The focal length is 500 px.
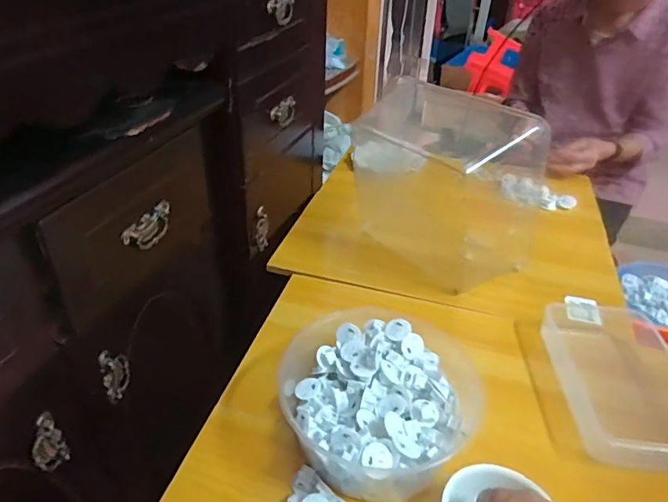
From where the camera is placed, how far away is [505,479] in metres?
0.541

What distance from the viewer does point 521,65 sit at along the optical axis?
4.518 feet

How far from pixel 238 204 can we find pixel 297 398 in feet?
1.134

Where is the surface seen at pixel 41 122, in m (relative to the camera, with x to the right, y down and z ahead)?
(-0.261, -0.114, 0.416)

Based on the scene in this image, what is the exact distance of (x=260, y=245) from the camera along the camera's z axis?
2.954 feet

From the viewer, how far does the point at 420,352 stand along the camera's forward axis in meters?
0.652

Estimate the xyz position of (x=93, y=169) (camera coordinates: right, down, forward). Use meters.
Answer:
(-0.257, -0.087, 0.506)

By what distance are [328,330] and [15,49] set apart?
47.5cm

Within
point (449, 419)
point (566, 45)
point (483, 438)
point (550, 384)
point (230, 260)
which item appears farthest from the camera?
point (566, 45)

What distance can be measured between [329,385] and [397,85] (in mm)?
2114

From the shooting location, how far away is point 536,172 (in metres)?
1.159

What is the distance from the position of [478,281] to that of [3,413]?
70.7 centimetres

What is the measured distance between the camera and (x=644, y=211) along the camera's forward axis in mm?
2282

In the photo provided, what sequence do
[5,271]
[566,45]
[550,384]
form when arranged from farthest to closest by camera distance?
[566,45] → [550,384] → [5,271]

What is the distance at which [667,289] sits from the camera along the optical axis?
4.078 ft

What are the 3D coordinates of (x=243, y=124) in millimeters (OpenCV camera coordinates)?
(-142, -196, 750)

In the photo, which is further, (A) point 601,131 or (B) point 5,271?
(A) point 601,131

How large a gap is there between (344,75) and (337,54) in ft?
0.280

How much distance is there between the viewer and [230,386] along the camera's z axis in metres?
0.686

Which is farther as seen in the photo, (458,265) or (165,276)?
(458,265)

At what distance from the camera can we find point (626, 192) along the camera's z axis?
1323 mm

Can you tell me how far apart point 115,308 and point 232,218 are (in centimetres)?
26.4
